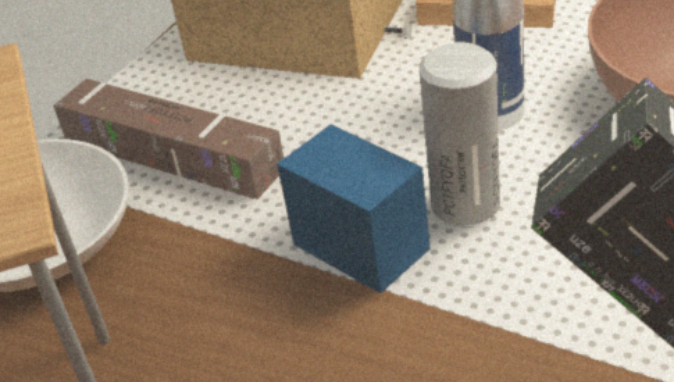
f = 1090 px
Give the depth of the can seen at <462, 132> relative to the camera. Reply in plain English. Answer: About 74.9 cm from the camera.
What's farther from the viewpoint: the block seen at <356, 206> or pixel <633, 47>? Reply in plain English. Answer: That's pixel <633, 47>.
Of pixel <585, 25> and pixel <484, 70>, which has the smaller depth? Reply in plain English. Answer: I'd say pixel <484, 70>.
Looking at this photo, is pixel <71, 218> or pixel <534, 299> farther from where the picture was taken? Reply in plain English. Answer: That's pixel <71, 218>.
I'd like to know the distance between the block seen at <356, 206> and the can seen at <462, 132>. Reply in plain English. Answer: About 9.1 cm.
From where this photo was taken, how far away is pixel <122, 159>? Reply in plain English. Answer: About 92.4 cm.
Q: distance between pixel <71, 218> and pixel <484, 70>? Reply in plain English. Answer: Roughly 35.0 cm in a straight line.
